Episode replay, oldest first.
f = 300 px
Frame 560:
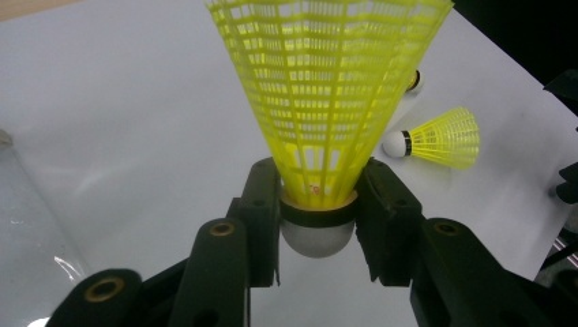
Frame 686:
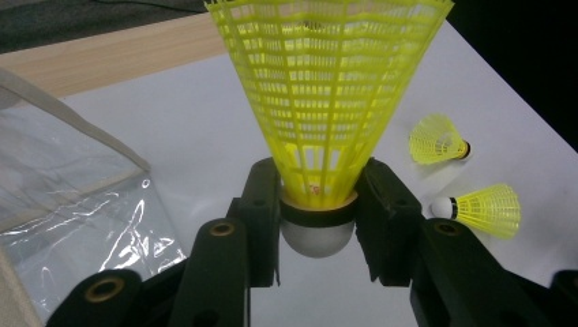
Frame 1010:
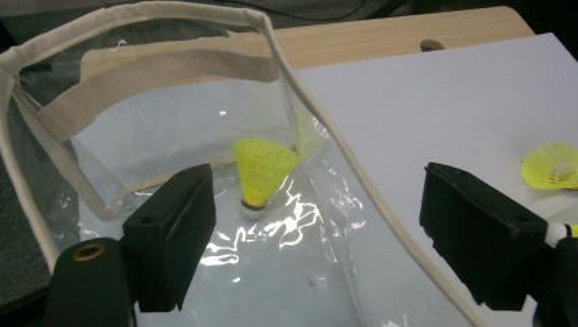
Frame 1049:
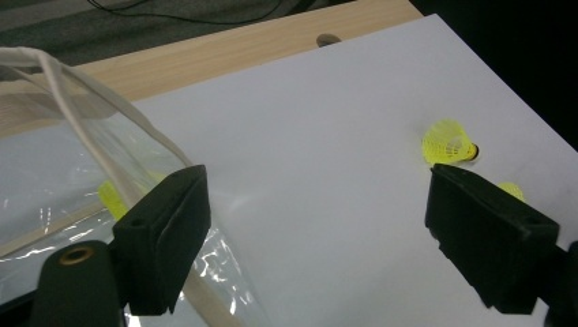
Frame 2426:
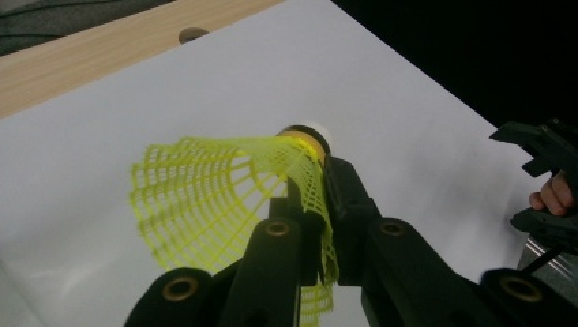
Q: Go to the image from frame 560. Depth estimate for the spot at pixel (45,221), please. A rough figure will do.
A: About 0.21 meters.
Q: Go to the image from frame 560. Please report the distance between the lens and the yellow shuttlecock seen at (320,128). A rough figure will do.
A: About 0.07 meters.
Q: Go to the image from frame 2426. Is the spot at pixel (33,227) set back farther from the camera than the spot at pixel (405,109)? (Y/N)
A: N.
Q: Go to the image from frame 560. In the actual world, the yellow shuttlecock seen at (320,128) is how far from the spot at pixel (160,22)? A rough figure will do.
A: About 0.31 meters.
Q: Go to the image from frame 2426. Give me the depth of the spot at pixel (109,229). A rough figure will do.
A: About 0.27 meters.
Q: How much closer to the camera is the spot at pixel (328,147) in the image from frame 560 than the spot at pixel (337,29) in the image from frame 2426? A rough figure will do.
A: 0.42 meters.
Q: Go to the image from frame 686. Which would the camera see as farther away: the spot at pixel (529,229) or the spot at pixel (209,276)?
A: The spot at pixel (529,229).
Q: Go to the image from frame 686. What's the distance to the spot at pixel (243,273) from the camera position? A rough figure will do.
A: About 0.06 meters.
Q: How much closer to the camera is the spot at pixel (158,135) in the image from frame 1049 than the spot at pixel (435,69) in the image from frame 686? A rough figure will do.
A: 0.21 meters.
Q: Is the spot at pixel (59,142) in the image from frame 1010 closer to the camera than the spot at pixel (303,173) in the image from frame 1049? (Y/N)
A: Y.
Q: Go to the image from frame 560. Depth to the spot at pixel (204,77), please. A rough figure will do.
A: About 0.30 meters.
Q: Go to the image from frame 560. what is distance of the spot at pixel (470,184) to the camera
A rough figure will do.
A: About 0.32 meters.
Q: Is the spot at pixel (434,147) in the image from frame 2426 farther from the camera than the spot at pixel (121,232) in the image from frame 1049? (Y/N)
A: Y.
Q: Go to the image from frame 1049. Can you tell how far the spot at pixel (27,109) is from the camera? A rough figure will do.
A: About 0.20 meters.
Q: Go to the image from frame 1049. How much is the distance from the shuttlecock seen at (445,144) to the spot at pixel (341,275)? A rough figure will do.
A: About 0.24 meters.
